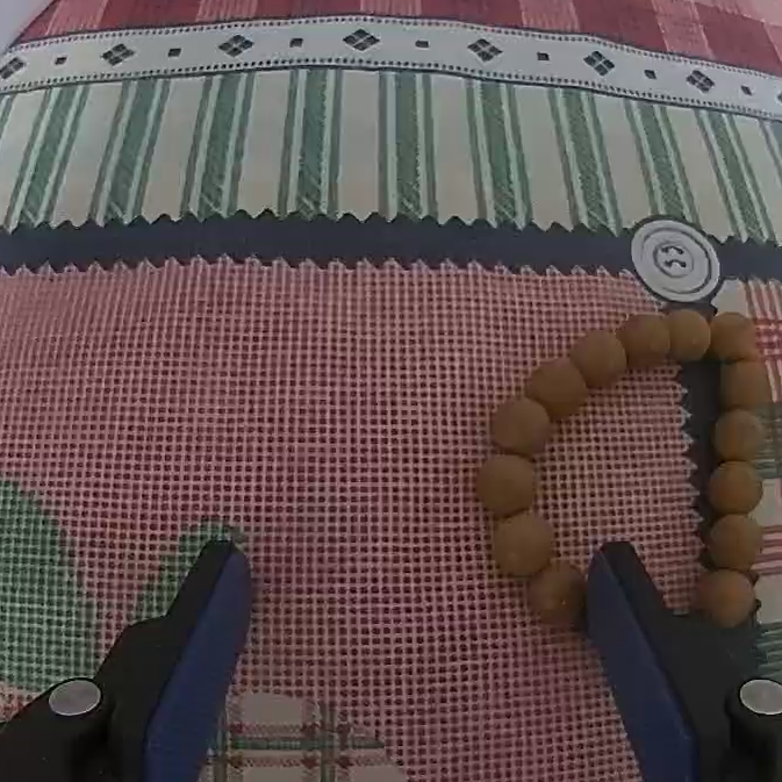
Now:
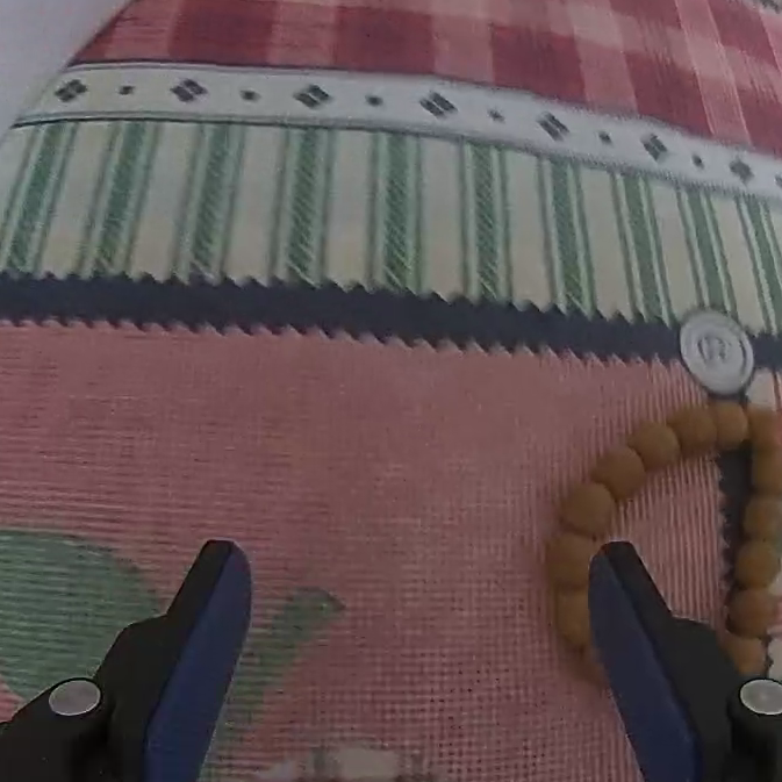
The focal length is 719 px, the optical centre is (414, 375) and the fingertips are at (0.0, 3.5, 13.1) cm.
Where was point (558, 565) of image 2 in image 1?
[489, 489]
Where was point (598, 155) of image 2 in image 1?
[536, 73]
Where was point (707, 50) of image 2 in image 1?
out of view
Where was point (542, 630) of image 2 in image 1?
[472, 560]
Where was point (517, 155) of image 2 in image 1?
[445, 78]
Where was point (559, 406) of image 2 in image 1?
[489, 321]
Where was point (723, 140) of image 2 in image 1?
[680, 54]
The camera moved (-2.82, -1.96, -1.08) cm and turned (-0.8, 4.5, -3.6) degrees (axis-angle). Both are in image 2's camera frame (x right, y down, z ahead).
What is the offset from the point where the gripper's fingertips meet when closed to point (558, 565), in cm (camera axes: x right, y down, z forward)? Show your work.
Match in image 1: (489, 489)
Lens distortion: small
Corrected for the turn = (489, 489) rotated by (0.8, -4.5, 3.6) degrees = (425, 481)
Shift in x = 425 - 558 = -133 px
Pixels from centre = 425 - 414 = 11 px
Depth = (focal length · move right - pixels from centre · move ahead) / shift = (719 · (-2.82) - 11 · (-1.08)) / (-133) = (-2027.58 - (-11.88)) / (-133) = -2015.7 / (-133) = 15.2 cm
Right of the camera ≈ 3.2 cm
Down from the camera ≈ 4.2 cm
Offset = (right, down, depth) - fingertips = (3.2, 4.2, 15.2) - (0.0, 3.5, 13.1) = (3.2, 0.7, 2.1) cm
Would closing now pinch that exact spot? no
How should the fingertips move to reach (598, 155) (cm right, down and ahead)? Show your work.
Match in image 1: (536, 73)
Lens distortion: large, but it has little effect on this depth
Corrected for the turn = (536, 73) rotated by (0.8, -4.5, 3.6) degrees = (498, 71)
Shift in x = 498 - 598 = -100 px
Pixels from centre = 498 - 414 = 84 px
Depth = (focal length · move right - pixels from centre · move ahead) / shift = (719 · (-2.82) - 84 · (-1.08)) / (-100) = (-2027.58 - (-90.72)) / (-100) = -1936.86 / (-100) = 19.4 cm
Right of the camera ≈ 5.3 cm
Down from the camera ≈ -6.3 cm
Offset = (right, down, depth) - fingertips = (5.3, -6.3, 19.4) - (0.0, 3.5, 13.1) = (5.3, -9.8, 6.3) cm
Would closing now pinch that exact spot? no
